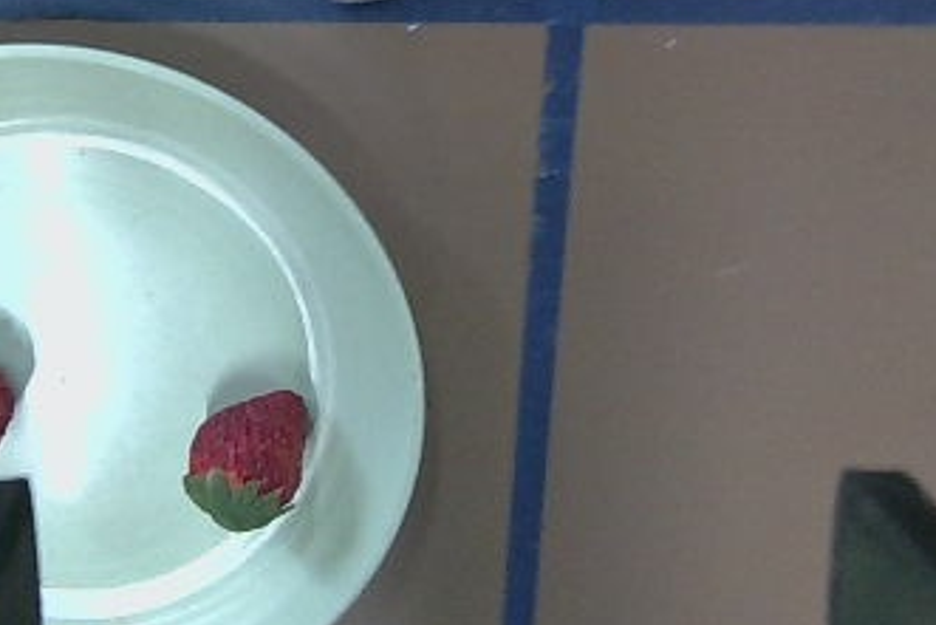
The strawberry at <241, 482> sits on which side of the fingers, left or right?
left
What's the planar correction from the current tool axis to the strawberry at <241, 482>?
left 40 mm, down 76 mm
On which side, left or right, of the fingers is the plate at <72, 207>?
left
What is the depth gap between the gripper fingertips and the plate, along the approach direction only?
approximately 191 mm
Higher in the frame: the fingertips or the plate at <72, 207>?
the plate at <72, 207>
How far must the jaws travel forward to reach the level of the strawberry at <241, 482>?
approximately 173 mm
